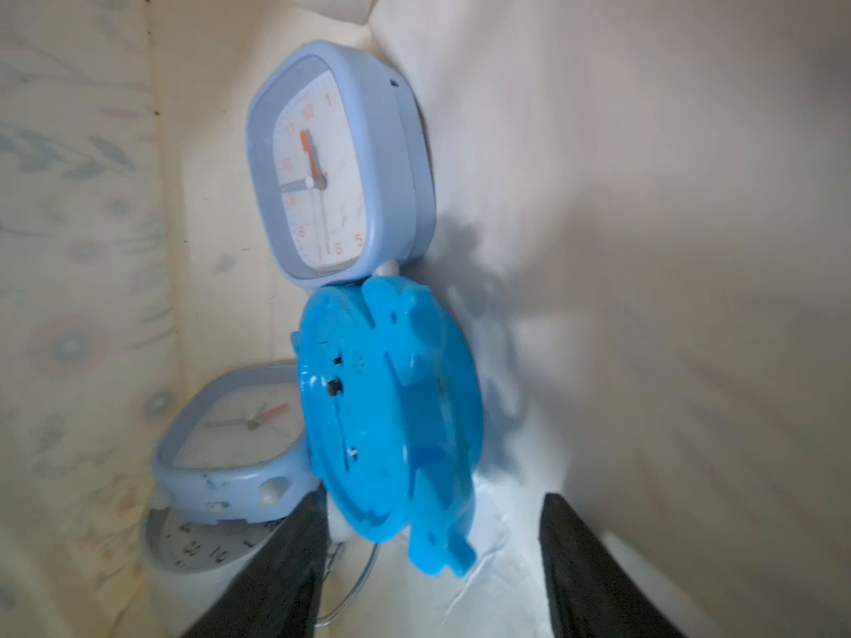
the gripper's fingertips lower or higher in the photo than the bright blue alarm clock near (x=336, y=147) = lower
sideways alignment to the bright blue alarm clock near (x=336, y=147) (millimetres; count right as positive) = -42
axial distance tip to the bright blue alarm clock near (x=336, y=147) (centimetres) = 10
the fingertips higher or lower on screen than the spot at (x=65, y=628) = higher
